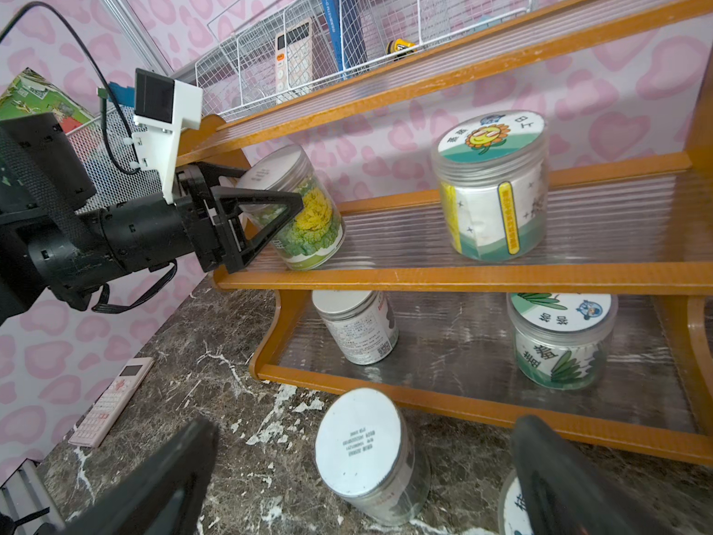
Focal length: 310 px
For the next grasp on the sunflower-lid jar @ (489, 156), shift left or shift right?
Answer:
Right.
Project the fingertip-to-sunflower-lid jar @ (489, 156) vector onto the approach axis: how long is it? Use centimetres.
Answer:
17.4 cm.
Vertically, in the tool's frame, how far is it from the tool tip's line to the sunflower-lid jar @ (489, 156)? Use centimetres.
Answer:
Up 5.0 cm.
